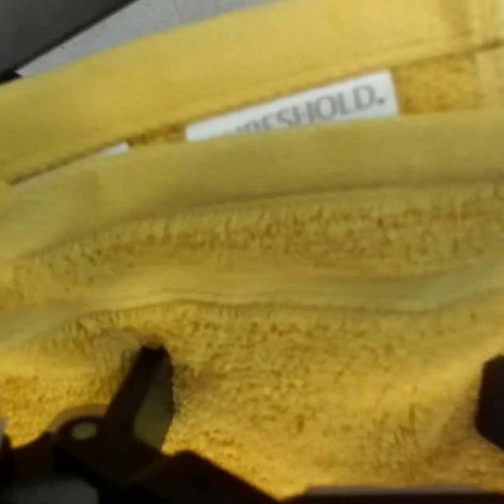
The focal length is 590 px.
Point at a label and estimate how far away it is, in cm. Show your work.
Position in the image: (354, 99)
Endpoints: (204, 120), (395, 92)
Size in pixels = sqrt((395 - 204)^2 + (120 - 92)^2) = 193 px
Real size: about 4.3 cm
Depth = focal length * real size / size in pixels = 590 * 4.3 / 193 = 13.1 cm
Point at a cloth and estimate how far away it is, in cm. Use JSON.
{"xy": [340, 258], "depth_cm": 13.9}
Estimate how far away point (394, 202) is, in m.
0.133
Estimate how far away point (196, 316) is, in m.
0.144
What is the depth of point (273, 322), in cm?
14.3
